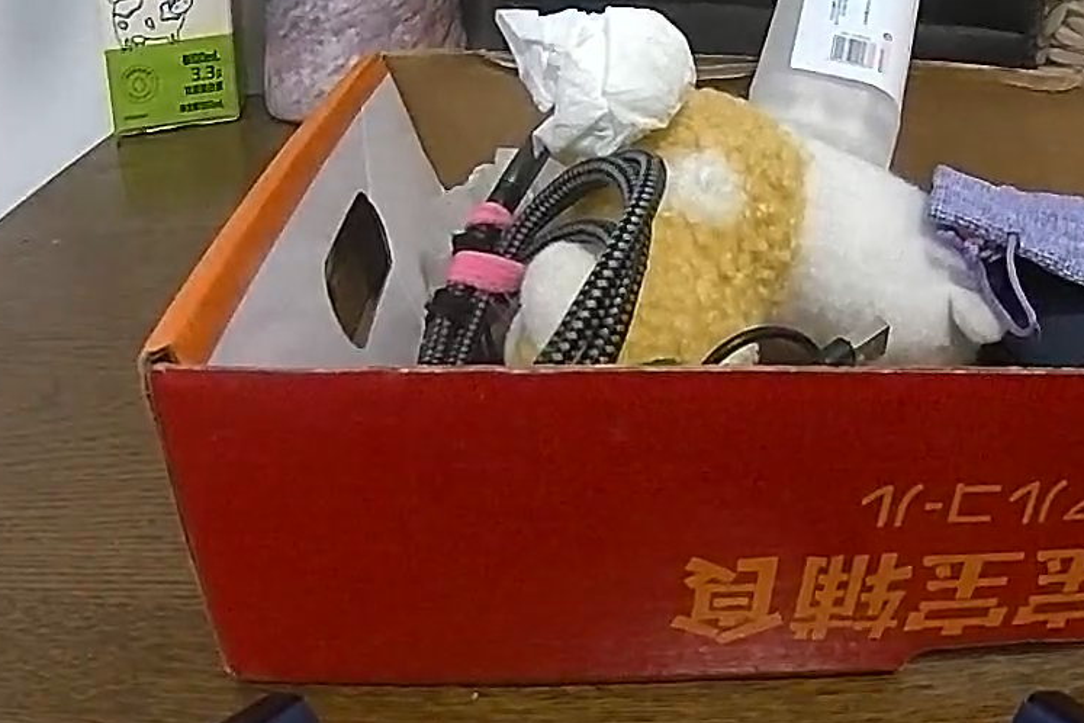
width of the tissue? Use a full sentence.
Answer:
To fit around the tissue, the fingers should spread 3.9 cm.
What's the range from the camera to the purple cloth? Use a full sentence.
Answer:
Measured from the camera, the purple cloth is 28.2 cm away.
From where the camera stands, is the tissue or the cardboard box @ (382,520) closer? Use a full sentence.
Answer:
The tissue and the cardboard box @ (382,520) differ in depth, and the closer of them is the cardboard box.
